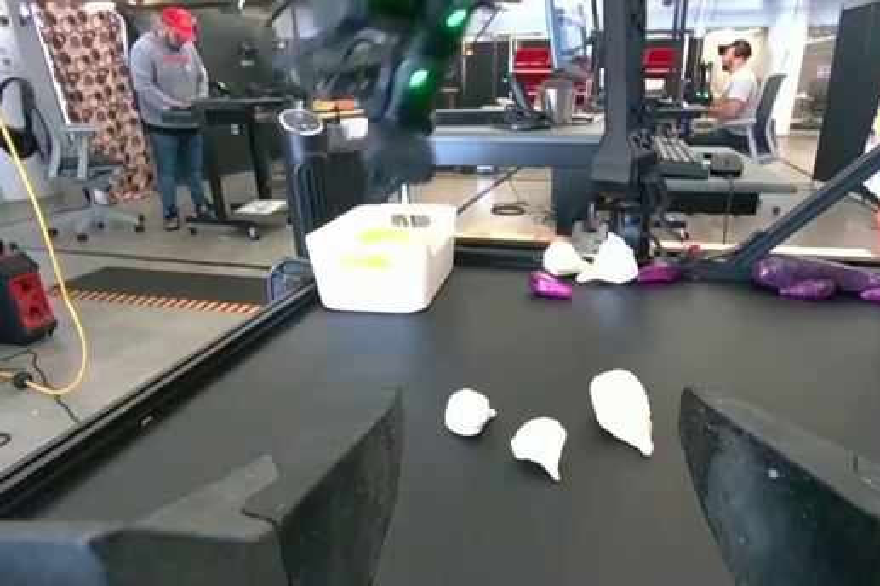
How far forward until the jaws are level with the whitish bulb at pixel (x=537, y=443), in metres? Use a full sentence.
For the fingertips to be even with the whitish bulb at pixel (x=537, y=443), the arm must advance 0.216 metres.
